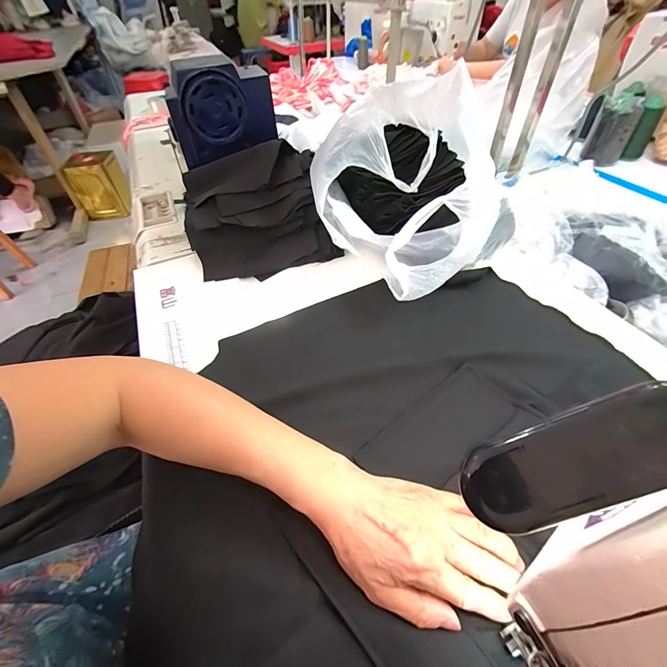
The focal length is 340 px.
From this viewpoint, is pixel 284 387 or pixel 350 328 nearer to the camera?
pixel 284 387

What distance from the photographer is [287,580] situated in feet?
0.820

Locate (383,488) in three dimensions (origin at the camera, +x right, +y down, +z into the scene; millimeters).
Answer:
(39, 119, 264)

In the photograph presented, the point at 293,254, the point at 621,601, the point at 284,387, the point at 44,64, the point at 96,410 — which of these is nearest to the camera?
the point at 621,601

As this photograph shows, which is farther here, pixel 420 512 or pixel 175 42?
pixel 175 42

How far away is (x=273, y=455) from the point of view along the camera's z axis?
0.269 metres

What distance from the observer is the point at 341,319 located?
439mm

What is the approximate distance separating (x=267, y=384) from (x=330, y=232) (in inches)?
8.00

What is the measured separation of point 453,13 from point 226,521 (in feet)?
5.480

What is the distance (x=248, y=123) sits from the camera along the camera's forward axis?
59.8 cm

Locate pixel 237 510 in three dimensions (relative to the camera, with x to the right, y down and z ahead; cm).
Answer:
(-8.0, 14.6, 28.5)

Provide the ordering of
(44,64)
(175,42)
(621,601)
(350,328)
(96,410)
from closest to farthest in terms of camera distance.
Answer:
1. (621,601)
2. (96,410)
3. (350,328)
4. (175,42)
5. (44,64)

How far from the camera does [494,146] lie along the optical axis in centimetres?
72.5

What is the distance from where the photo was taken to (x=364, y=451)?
1.050 feet

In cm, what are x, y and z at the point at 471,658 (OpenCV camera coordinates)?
(8.7, 20.6, 21.8)

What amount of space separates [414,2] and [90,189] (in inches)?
78.37

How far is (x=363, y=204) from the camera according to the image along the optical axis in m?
0.525

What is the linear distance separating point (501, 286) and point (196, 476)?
16.53 inches

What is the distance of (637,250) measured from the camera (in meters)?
0.550

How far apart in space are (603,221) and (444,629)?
67.0 centimetres

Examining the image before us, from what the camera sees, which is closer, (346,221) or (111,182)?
(346,221)

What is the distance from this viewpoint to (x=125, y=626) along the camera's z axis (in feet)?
1.107

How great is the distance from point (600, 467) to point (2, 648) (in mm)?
320
